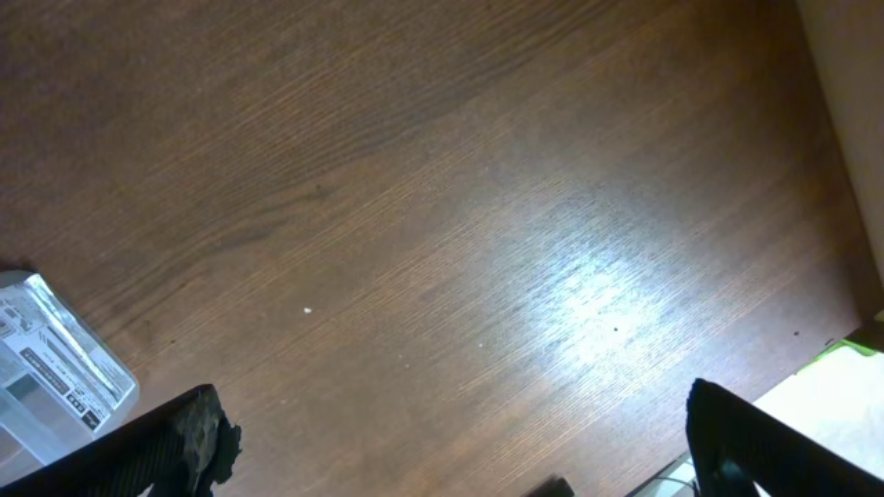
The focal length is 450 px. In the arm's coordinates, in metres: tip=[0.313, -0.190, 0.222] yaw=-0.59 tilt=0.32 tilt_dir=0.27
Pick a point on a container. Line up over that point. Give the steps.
Container: at (69, 387)
Going straight down, the gripper lands at: (371, 236)
Gap right in the image ≈ -0.169 m
Gap up in the image ≈ -0.070 m
Image right, in the arm's axes = (cos(yaw), sin(yaw)) = (cos(-0.59), sin(-0.59)) = (0.831, -0.556)
Image up, in the arm's axes = (-sin(yaw), cos(yaw)) = (0.556, 0.831)
Move = gap right × image right + gap up × image up = -0.169 × (0.831, -0.556) + (-0.070) × (0.556, 0.831) = (-0.179, 0.036) m
Target = tip + move = (0.313, -0.190) + (-0.179, 0.036) = (0.134, -0.154) m
Distance to move = √((-0.179)² + 0.036²) = 0.183 m
Lined up before the move (within 0.02 m)? 0.183 ≥ 0.02, so no
